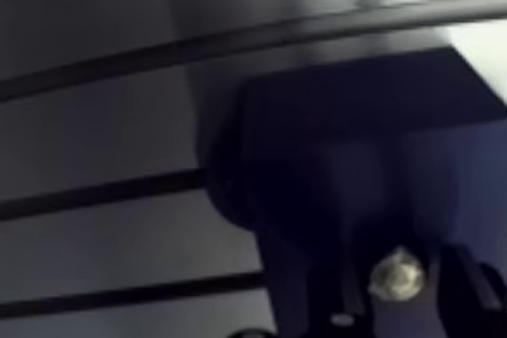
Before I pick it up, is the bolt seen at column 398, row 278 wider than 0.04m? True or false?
False
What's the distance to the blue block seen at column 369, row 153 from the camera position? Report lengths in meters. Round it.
I'd say 0.17m.
